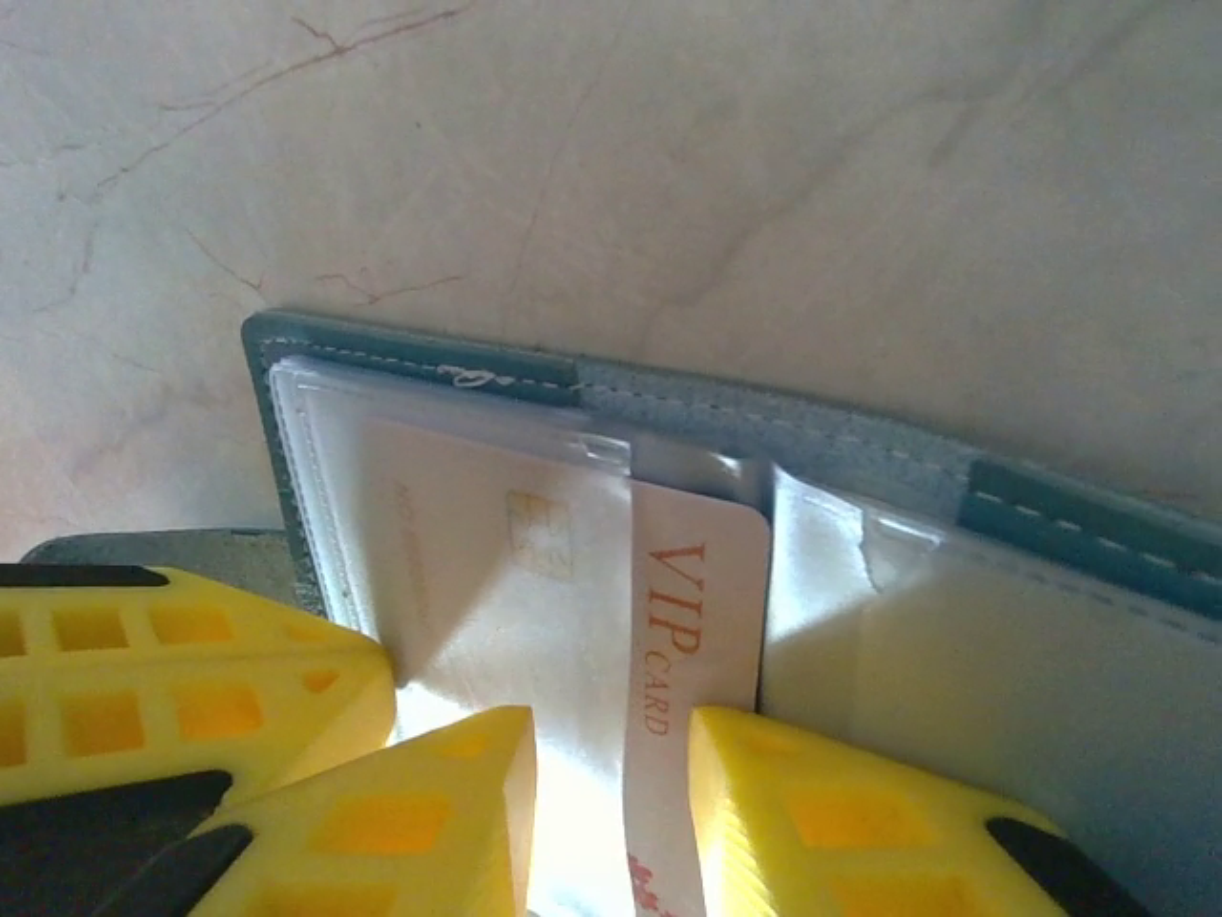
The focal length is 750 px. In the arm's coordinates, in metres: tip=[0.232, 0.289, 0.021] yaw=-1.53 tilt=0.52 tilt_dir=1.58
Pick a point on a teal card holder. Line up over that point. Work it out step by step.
Teal card holder: pixel (764, 409)
Where the gripper would land: (629, 722)
Offset right in the image ≈ 0.013 m
Offset up in the image ≈ 0.045 m
Image right, in the arm's axes = (cos(yaw), sin(yaw)) = (cos(-1.53), sin(-1.53)) = (0.041, -0.999)
Image up, in the arm's axes = (-sin(yaw), cos(yaw)) = (0.999, 0.041)
Move = offset right × image right + offset up × image up = 0.013 × (0.041, -0.999) + 0.045 × (0.999, 0.041) = (0.045, -0.011) m
New position = tip + move = (0.232, 0.289) + (0.045, -0.011) = (0.277, 0.278) m
Distance to move = √(0.045² + (-0.011)²) = 0.046 m
Lined up before moving (within 0.02 m)? 0.046 ≥ 0.02, so no
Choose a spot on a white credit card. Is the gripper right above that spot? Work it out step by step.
White credit card: pixel (697, 595)
Where the gripper would land: (629, 722)
Offset right in the image ≈ 0.009 m
Offset up in the image ≈ 0.024 m
Image right, in the arm's axes = (cos(yaw), sin(yaw)) = (cos(-1.53), sin(-1.53)) = (0.041, -0.999)
Image up, in the arm's axes = (-sin(yaw), cos(yaw)) = (0.999, 0.041)
Move = offset right × image right + offset up × image up = 0.009 × (0.041, -0.999) + 0.024 × (0.999, 0.041) = (0.024, -0.008) m
New position = tip + move = (0.232, 0.289) + (0.024, -0.008) = (0.256, 0.281) m
Distance to move = √(0.024² + (-0.008)²) = 0.025 m
Lined up (within 0.02 m)? 0.025 ≥ 0.02, so no
